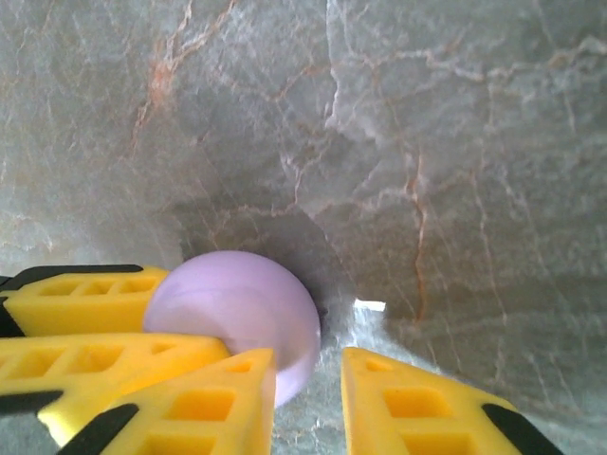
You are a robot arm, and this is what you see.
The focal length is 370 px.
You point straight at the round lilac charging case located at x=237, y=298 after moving 1.8 cm left and 1.5 cm up.
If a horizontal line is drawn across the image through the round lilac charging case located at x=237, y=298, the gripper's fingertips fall below it.
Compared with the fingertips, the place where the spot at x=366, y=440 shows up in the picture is lower.
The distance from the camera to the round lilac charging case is 9.3 cm.
